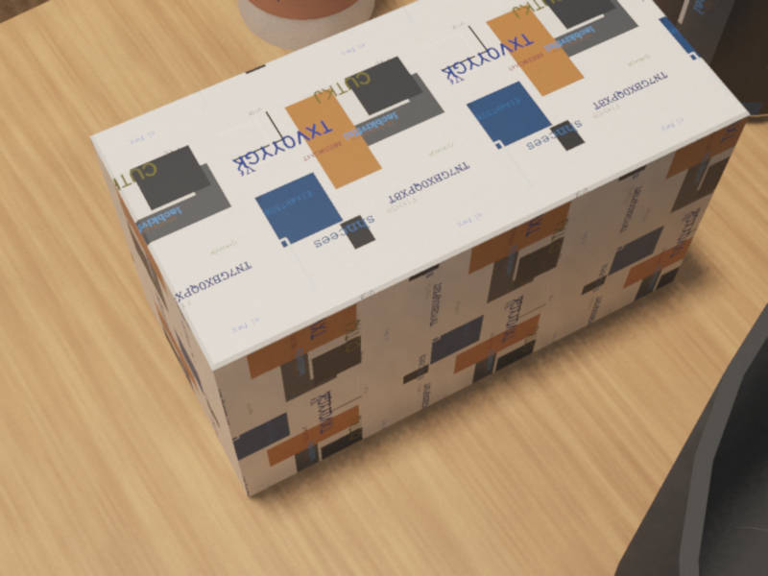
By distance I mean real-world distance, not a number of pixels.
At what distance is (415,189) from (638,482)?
0.354 ft

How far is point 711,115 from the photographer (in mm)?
269

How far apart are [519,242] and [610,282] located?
0.059m

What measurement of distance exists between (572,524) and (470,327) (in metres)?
0.060

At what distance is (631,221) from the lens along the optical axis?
28.7cm

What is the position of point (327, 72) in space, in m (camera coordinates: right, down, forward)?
(-0.013, -0.050, 0.274)

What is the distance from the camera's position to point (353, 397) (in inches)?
11.36

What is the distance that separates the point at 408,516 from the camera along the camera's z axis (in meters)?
0.306

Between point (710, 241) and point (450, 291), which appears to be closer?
point (450, 291)

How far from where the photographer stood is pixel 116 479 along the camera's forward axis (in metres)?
0.310

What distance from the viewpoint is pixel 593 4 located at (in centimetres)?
28.5

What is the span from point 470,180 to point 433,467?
0.290 ft

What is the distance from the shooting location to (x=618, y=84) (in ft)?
0.897

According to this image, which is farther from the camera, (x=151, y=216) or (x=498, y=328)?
(x=498, y=328)

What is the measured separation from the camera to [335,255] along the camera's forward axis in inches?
9.87

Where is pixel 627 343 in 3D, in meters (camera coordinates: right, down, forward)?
(0.068, 0.015, 0.331)
